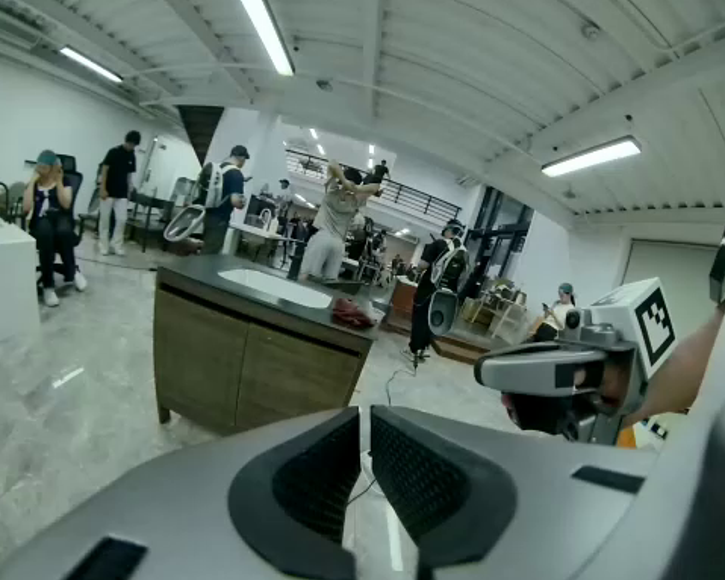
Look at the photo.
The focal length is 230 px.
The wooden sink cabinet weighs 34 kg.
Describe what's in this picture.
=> A wide-angle view past gripper jaws shows a bright indoor workspace with a sink cabinet, several people standing or sitting around, and another hand-held gripper with a black-and-white marker on the right.
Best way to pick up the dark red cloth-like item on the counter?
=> Pinch a raised fold and lift gently
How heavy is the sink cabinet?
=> 34 kg
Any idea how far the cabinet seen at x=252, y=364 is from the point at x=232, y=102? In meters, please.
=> about 4.29 m
